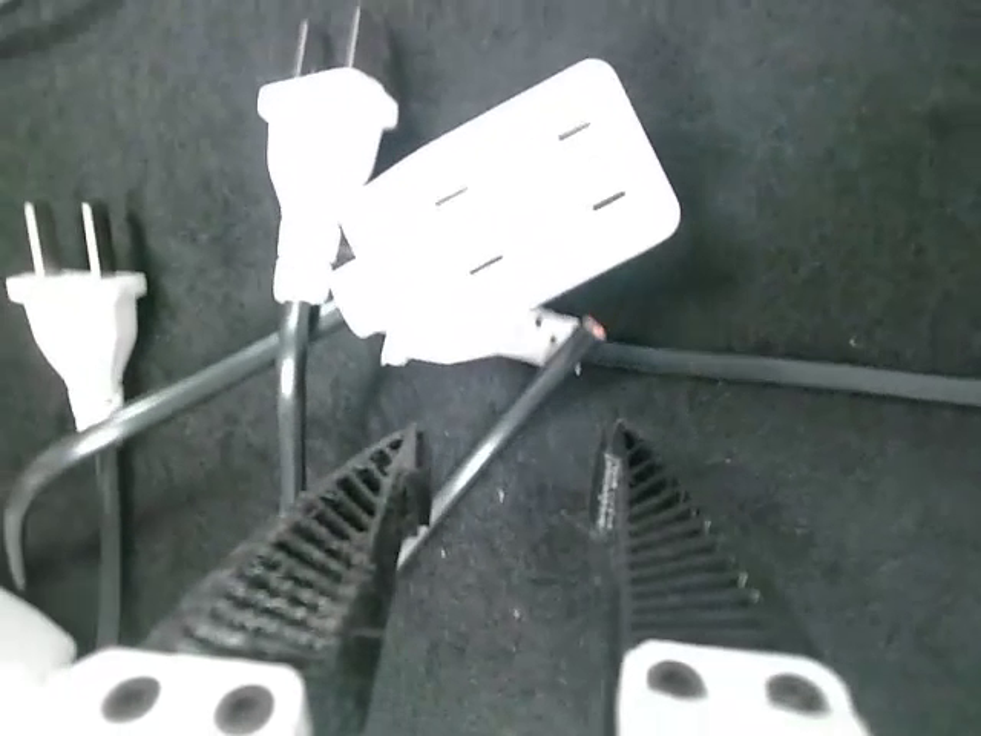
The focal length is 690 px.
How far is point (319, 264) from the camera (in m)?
0.125
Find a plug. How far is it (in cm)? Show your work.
Position in the image: (80, 310)
Edges: (31, 328), (138, 273)
Size in the image = sqrt((138 - 31)^2 + (328 - 273)^2) = 120 px
True size ≈ 2.4 cm
Depth = focal length * true size / size in the image = 690 * 2.4 / 120 = 13.8 cm
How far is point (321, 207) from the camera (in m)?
0.124
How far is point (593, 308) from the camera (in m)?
0.135
